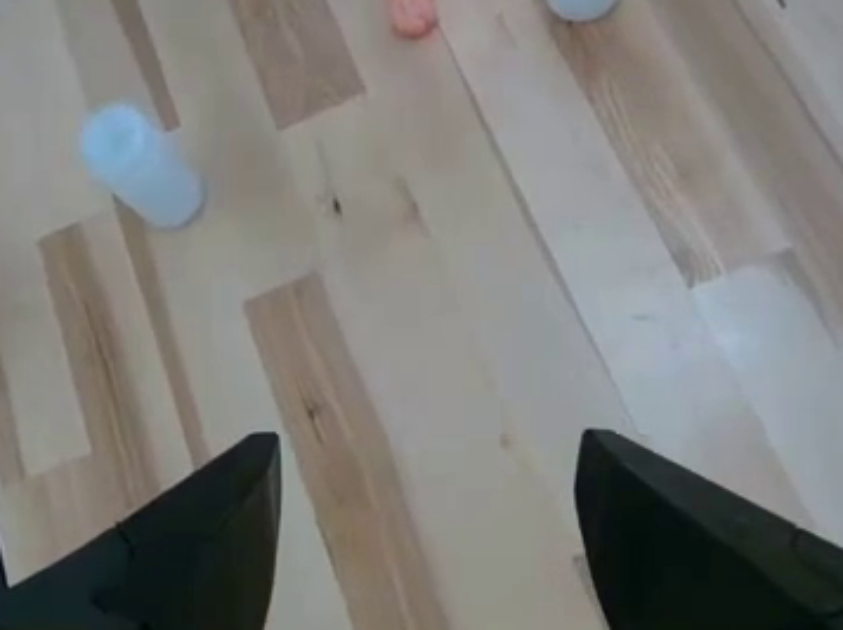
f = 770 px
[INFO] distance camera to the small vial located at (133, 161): 31.0 centimetres
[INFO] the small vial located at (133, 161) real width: 3.5 centimetres
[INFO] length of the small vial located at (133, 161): 6.3 centimetres
